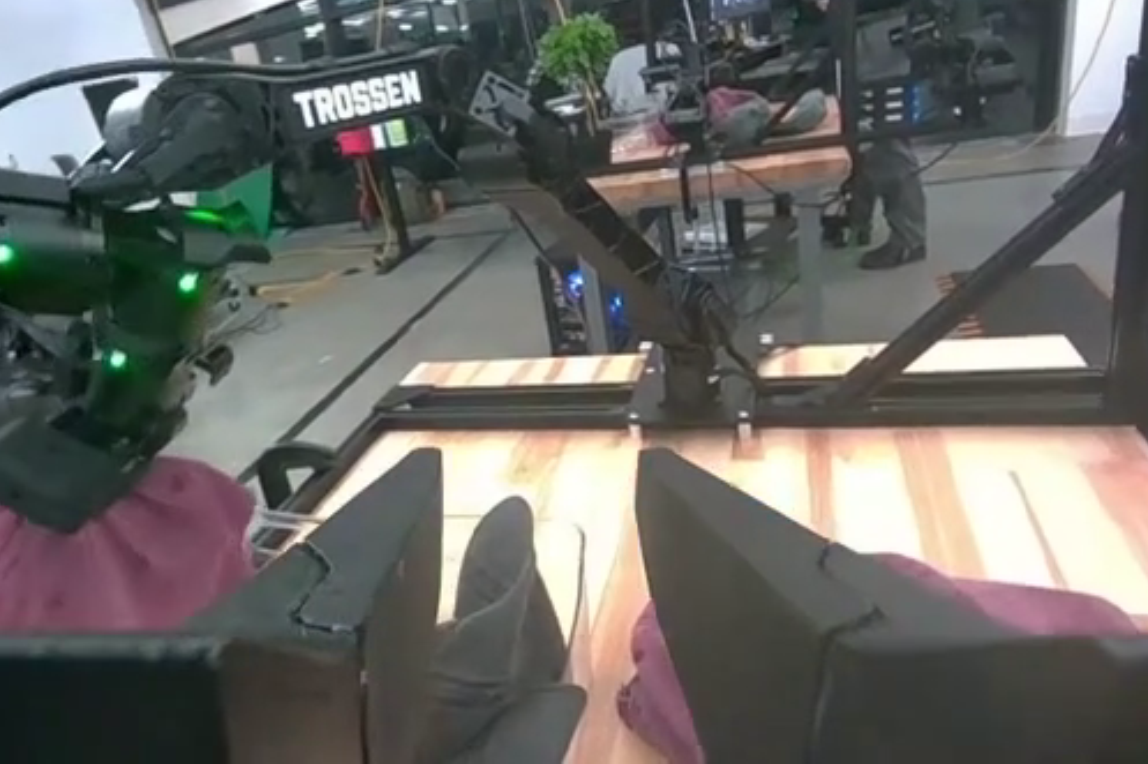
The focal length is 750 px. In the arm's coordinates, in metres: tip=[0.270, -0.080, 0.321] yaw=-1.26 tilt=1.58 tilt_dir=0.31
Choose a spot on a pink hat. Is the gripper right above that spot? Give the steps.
Pink hat: at (68, 587)
Spot straight below the gripper: below the picture
Error right in the picture ≈ -0.253 m
Error up in the picture ≈ 0.222 m
Picture right, in the arm's axes = (cos(yaw), sin(yaw)) = (cos(-1.26), sin(-1.26)) = (0.306, -0.952)
Picture up, in the arm's axes = (-sin(yaw), cos(yaw)) = (0.952, 0.306)
Move = error right × picture right + error up × picture up = -0.253 × (0.306, -0.952) + 0.222 × (0.952, 0.306) = (0.134, 0.309) m
Goal = tip + move = (0.270, -0.080) + (0.134, 0.309) = (0.404, 0.229) m
Distance to move = √(0.134² + 0.309²) = 0.337 m
Lined up (within 0.02 m)? 0.337 ≥ 0.02, so no
